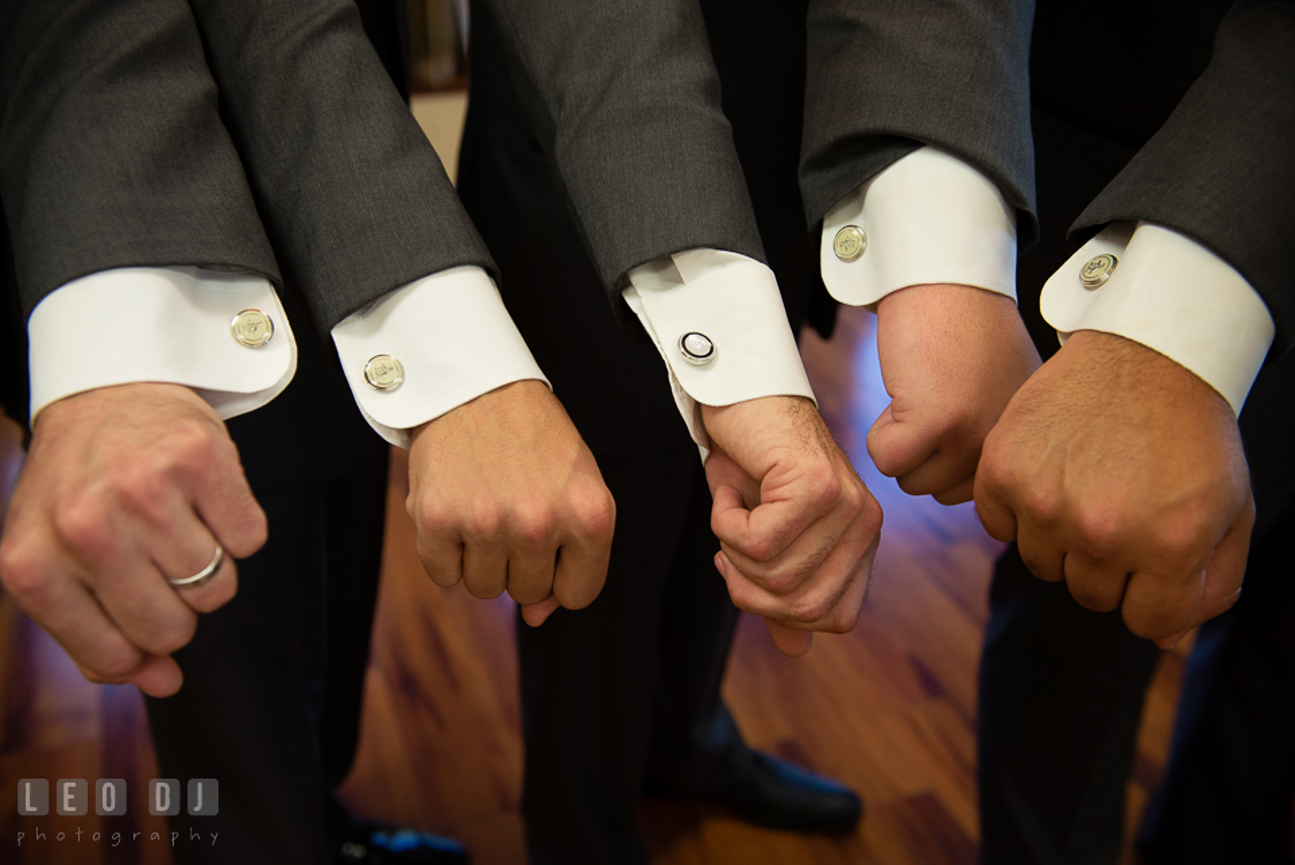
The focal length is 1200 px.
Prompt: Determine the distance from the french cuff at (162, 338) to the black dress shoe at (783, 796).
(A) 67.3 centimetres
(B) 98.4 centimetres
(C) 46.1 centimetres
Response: A

